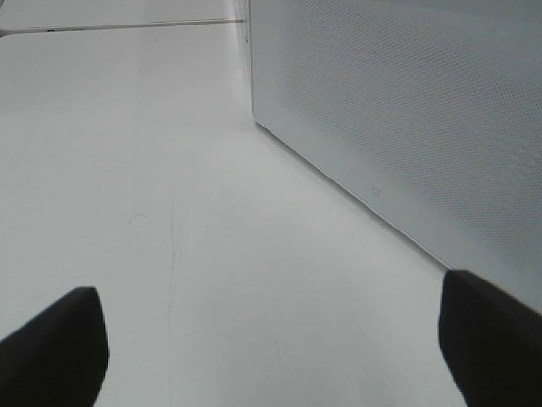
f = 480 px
How far away from the viewer does the spot at pixel [125, 216] sit in inches? Answer in JSON.
=> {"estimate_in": 18.4}
Looking at this photo, what's the depth of the spot at pixel [38, 165] in inches? Answer in JSON.
=> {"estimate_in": 20.1}
Report the depth value at the spot at pixel [314, 210]. Give it in inches. Answer in JSON.
=> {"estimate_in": 18.5}
How far away does the spot at pixel [211, 261] sit from the point where this was shot in inches? Answer in JSON.
=> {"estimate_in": 17.0}
So how far away from us is the spot at pixel [391, 17] in this picture in inches? Answer in JSON.
=> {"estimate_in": 12.8}
How far is the spot at pixel [177, 49] from me, looking through this camera in inches? Answer in JSON.
=> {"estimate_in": 25.8}
How much distance separates the camera from the spot at pixel [337, 191] in inches? Answer in JSON.
=> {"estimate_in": 19.2}
